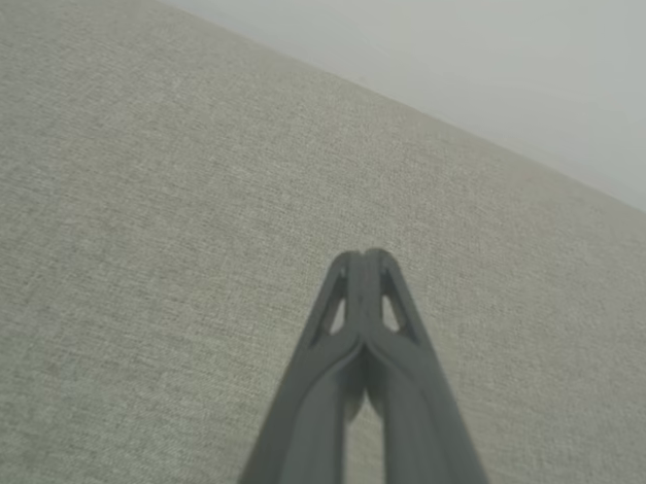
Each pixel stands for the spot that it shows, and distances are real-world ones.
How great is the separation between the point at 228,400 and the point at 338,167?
17.0cm

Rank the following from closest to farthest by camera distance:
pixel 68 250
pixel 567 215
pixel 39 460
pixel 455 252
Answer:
pixel 39 460, pixel 68 250, pixel 455 252, pixel 567 215

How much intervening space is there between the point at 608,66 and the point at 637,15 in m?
0.060

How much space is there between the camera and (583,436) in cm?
23.4

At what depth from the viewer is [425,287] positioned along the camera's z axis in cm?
26.7

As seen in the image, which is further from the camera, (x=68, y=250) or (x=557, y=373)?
(x=557, y=373)

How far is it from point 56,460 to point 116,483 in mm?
20

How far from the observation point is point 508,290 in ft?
0.942

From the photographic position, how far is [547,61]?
55.1 cm

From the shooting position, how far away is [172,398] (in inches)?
7.55

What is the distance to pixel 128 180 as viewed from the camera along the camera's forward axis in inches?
10.10

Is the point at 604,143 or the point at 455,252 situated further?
the point at 604,143

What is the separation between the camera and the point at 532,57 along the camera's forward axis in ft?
1.809

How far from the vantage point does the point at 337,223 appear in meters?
0.281

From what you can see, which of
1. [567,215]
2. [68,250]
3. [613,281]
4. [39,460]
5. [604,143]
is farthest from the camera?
[604,143]

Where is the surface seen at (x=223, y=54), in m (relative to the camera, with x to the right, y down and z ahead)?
(-0.076, -0.145, 0.395)

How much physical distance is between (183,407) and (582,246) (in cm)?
29.8

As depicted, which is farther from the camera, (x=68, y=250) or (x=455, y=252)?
(x=455, y=252)

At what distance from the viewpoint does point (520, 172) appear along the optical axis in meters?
0.419

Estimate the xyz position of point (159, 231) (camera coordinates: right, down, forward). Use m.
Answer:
(-0.073, -0.005, 0.241)

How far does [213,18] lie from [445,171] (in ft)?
1.234

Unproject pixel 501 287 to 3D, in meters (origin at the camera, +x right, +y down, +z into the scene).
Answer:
(0.105, 0.027, 0.288)

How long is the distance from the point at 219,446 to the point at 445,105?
1.703 feet
